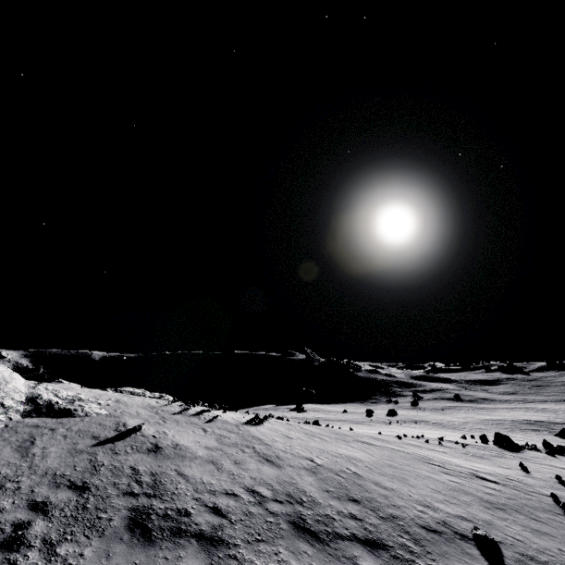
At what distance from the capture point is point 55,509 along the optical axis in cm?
701

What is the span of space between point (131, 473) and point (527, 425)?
5598 cm

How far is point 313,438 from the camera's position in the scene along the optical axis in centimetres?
1647

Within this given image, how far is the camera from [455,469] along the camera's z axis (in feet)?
49.6

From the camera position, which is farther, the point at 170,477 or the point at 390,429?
the point at 390,429

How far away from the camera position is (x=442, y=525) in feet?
30.2

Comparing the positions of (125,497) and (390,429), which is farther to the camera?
(390,429)

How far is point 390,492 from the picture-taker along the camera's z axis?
35.8ft

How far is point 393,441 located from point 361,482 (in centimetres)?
1092

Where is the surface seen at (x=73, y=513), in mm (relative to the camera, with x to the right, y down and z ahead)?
(-4947, 5531, 6987)

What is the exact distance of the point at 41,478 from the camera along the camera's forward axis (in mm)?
8100

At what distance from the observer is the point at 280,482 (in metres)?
10.3

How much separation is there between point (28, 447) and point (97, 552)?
572 cm

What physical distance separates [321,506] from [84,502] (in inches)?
260

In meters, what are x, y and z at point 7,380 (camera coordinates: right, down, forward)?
(-11.75, 4.29, 12.72)

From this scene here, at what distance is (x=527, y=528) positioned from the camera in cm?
981

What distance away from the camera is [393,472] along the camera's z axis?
42.6ft

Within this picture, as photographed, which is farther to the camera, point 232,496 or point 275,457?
point 275,457

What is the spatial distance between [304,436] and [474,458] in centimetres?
1180

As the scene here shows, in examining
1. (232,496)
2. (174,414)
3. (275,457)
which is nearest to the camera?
(232,496)

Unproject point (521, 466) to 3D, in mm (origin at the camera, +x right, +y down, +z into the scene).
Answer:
(14210, 11083, 17353)

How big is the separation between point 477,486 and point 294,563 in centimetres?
1089

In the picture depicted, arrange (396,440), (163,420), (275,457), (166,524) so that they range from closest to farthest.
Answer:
(166,524), (275,457), (163,420), (396,440)
